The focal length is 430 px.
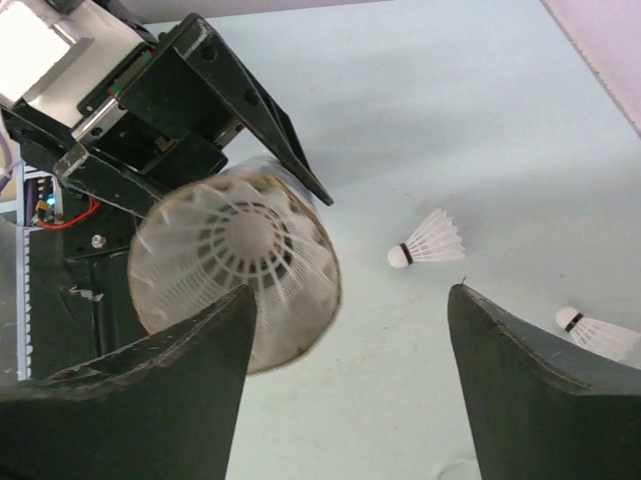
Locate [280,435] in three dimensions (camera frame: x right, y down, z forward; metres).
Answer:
(-0.037, 0.186, 0.413)

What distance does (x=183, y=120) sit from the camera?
25.3cm

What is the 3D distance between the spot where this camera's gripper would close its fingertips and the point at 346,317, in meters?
0.326

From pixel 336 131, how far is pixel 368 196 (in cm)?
10.8

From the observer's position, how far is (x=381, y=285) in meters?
0.486

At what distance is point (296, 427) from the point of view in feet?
1.366

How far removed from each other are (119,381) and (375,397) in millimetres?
396

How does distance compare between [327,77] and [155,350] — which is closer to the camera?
[155,350]

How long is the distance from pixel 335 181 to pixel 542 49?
45.3 cm

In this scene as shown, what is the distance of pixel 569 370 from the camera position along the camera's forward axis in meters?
0.072

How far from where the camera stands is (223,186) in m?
0.140

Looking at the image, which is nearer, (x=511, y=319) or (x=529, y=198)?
(x=511, y=319)

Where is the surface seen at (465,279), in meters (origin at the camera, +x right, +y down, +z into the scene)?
(0.170, 0.046, 0.496)

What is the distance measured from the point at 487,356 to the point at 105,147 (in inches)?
9.02

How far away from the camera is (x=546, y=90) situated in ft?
2.133

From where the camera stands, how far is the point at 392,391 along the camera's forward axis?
43.7 centimetres

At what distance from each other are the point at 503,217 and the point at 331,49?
1.168 feet

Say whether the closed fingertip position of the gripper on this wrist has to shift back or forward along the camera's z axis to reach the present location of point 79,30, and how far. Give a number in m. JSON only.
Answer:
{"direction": "forward", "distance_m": 0.035}

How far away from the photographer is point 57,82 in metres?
0.214

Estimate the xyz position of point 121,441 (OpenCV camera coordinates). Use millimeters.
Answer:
(-30, 30, 66)

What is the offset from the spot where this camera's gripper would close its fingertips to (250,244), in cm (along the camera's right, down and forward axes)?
(-3.4, -1.7, 0.3)

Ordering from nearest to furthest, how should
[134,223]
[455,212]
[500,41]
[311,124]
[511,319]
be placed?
[511,319] → [134,223] → [455,212] → [311,124] → [500,41]

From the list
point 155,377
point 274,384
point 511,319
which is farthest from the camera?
point 274,384

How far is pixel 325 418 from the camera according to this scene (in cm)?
42.1

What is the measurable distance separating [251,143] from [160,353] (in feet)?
1.631

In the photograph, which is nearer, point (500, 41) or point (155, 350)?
point (155, 350)

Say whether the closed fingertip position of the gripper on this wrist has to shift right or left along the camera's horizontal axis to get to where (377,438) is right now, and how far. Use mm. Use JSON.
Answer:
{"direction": "right", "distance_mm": 45}
